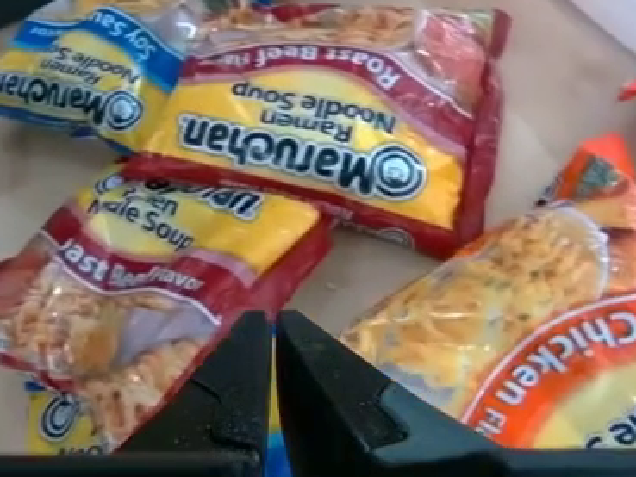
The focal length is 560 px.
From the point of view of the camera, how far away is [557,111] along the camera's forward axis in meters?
0.253

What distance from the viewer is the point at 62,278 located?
0.694 feet

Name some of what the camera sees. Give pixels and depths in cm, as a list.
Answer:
- orange Chicken packet (576, 326): 18.3 cm

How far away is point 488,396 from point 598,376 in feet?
0.101

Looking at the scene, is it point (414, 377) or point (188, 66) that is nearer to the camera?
point (414, 377)

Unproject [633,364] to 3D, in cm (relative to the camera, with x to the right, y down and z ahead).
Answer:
(9.0, 3.6, 17.8)

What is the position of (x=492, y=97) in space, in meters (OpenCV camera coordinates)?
(0.070, -0.058, 0.247)

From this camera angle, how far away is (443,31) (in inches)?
9.80

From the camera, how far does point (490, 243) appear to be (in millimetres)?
208

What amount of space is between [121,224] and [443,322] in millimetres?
125

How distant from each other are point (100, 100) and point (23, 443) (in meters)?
0.161

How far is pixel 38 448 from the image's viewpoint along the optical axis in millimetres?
200

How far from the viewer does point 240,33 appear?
250 millimetres

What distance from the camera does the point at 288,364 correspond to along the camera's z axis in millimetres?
89

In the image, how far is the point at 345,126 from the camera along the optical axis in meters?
0.225

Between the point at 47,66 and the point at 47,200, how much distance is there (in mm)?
69

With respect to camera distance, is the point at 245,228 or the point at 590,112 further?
the point at 590,112
